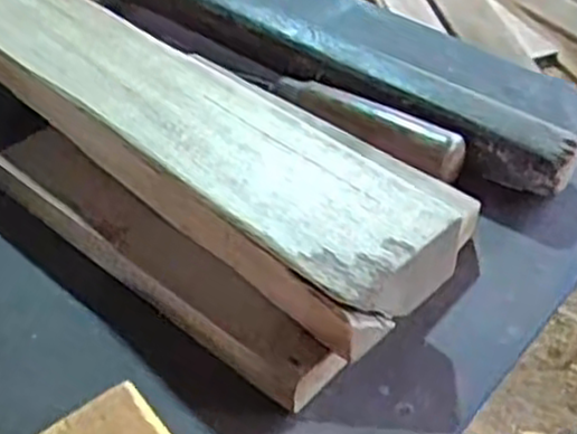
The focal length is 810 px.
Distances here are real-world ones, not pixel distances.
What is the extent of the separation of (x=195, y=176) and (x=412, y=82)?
164 mm

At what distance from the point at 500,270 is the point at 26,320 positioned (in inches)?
9.04

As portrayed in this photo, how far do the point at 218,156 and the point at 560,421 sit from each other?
40.23 inches

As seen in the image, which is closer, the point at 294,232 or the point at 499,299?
the point at 294,232

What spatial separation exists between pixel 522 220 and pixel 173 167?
18.7cm

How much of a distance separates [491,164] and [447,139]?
30 mm

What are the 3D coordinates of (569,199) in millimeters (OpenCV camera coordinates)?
(149, -9, 440)

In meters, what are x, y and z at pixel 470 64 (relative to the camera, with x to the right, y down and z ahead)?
(0.119, -0.101, 0.540)

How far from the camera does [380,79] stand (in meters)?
0.47

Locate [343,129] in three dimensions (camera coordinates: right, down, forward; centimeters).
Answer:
(3.0, -4.8, 44.4)

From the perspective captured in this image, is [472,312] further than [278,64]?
No

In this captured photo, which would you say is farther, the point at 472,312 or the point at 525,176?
the point at 525,176

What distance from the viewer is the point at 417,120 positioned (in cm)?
43.9

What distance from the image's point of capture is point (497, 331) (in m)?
0.38

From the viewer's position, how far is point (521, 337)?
0.38m

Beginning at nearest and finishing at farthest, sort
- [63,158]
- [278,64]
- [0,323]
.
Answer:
[0,323]
[63,158]
[278,64]

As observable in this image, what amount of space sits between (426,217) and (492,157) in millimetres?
108

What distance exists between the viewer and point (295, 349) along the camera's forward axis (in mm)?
341

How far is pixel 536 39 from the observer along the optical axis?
1.97 m

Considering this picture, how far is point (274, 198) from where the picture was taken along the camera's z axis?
350mm

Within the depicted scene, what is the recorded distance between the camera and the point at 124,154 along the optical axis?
1.261ft

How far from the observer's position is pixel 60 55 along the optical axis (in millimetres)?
426

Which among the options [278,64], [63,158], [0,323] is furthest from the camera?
[278,64]
